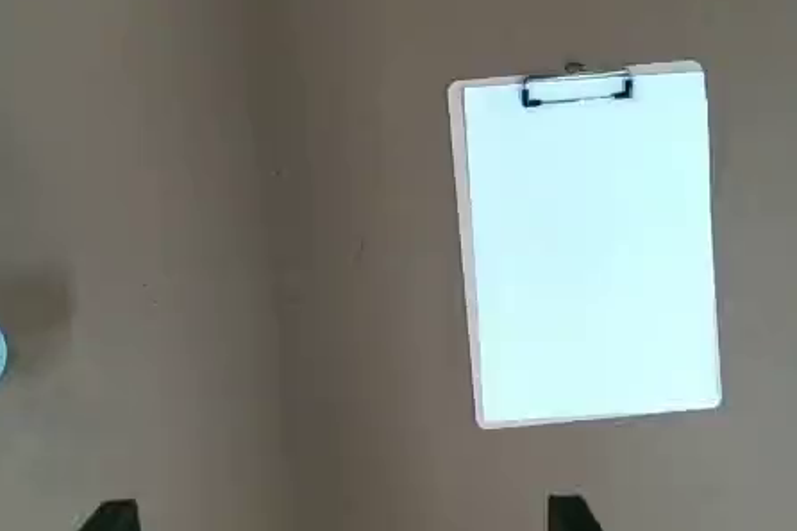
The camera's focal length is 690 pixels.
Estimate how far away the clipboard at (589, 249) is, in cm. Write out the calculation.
Real size ≈ 31.4 cm
Opposite edges: (574, 66), (604, 417)
Size in pixels = √((604 - 574)² + (417 - 66)²) = 352 px
Distance from the camera = focal length × real size / size in pixels = 690 × 31.4 / 352 = 61.6 cm
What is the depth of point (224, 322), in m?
0.619
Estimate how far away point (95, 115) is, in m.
0.608
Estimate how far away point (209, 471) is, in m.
0.627
